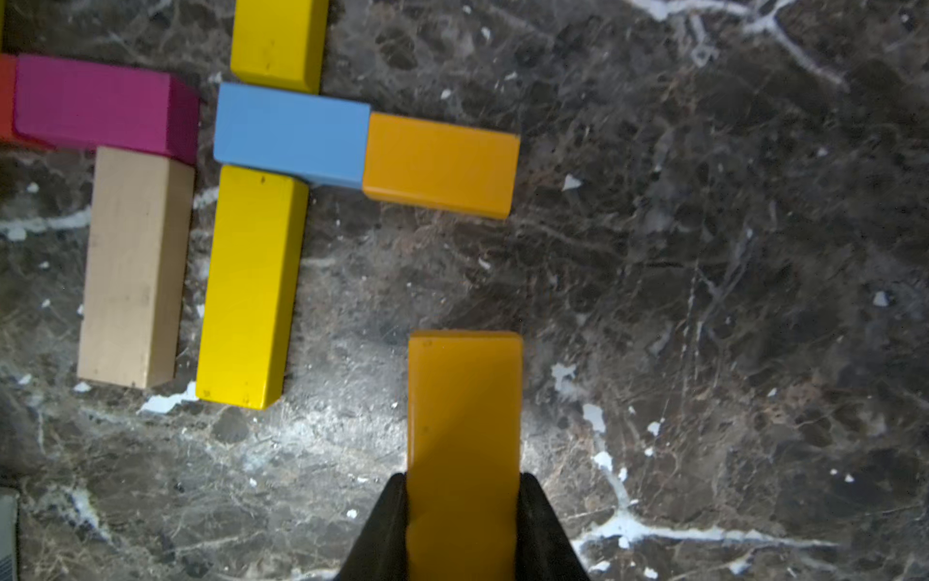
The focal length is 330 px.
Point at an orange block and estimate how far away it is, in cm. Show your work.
Pixel: (443, 166)
Edges: (366, 154), (515, 178)
Apparent span = sqrt((515 - 366)^2 + (178 - 154)^2) = 151 px
Actual span ≈ 6.0 cm
Depth = focal length * actual span / apparent span = 330 * 6.0 / 151 = 13.1 cm
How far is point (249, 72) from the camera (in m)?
0.128
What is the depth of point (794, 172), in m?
0.144
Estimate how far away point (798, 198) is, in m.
0.145
